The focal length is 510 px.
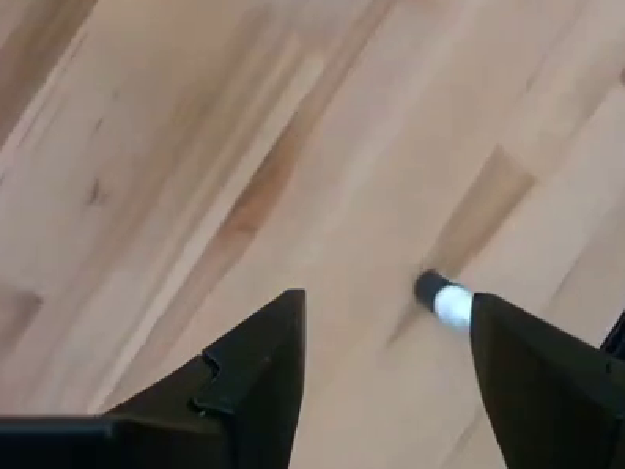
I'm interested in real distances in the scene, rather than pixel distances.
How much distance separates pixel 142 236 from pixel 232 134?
5.8cm

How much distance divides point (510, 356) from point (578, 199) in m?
0.219

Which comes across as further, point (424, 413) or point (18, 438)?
point (424, 413)

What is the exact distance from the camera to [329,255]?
24.4cm

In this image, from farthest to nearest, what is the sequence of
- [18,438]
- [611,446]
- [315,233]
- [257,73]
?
[315,233] > [257,73] > [611,446] > [18,438]

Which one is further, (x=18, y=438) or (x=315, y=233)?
(x=315, y=233)

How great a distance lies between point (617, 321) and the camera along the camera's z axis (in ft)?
0.953

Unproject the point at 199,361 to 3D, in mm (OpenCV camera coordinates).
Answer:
(-16, 18, 74)

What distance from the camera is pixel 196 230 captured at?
22.8cm

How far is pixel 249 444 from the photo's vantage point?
65 millimetres

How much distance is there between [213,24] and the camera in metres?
0.213

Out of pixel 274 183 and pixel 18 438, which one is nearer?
pixel 18 438

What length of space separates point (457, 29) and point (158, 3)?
0.436ft

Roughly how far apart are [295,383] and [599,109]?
24.8 cm

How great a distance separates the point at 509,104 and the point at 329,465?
20.8 centimetres

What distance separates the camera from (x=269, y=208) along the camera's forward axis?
233mm

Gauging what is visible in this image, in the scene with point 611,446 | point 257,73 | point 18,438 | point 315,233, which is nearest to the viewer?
point 18,438

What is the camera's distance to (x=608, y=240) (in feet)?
0.910

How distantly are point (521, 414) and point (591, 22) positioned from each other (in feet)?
0.798

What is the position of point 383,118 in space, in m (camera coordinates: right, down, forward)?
(0.033, -0.054, 0.236)

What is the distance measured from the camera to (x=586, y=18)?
248 millimetres

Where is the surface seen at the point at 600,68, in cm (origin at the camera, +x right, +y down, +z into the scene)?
(15.2, -8.8, 25.5)

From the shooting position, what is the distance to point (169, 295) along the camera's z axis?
23.1 cm
